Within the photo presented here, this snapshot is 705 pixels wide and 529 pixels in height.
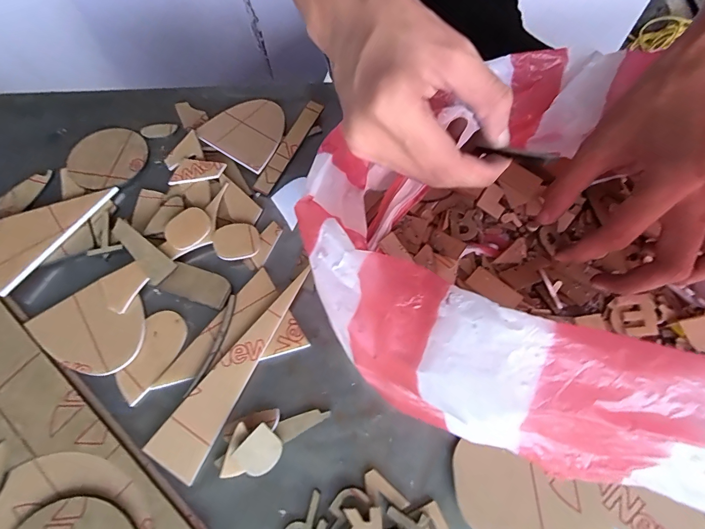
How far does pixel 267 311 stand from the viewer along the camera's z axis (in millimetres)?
286

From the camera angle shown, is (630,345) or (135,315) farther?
(135,315)

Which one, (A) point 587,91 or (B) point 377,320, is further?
(A) point 587,91

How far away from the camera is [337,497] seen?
0.243 metres

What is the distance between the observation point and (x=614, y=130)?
0.228m

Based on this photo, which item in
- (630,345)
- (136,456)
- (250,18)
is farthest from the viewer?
(250,18)

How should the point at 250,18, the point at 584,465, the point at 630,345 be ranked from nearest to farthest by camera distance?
the point at 630,345
the point at 584,465
the point at 250,18

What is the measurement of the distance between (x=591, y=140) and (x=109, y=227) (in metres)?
0.377

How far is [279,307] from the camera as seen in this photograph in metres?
0.288

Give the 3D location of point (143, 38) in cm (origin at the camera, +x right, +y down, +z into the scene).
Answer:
(-61.8, -66.8, 109.4)

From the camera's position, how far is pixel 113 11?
104.9 cm

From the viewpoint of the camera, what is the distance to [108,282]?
0.299m

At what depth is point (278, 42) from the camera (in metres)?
1.092

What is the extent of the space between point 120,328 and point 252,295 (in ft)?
0.338

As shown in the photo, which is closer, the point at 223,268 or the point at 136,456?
the point at 136,456

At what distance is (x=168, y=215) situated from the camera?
0.318 m

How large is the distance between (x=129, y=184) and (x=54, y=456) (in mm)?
223

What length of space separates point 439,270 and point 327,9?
0.602 feet

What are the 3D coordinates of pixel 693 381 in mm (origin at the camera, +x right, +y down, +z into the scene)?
(107, 37, 117)

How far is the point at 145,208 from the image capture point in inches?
13.03

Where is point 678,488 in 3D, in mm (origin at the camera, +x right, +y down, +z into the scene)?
(149, 102, 169)

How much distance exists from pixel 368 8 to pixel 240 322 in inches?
8.80

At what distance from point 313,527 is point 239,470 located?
6.0cm
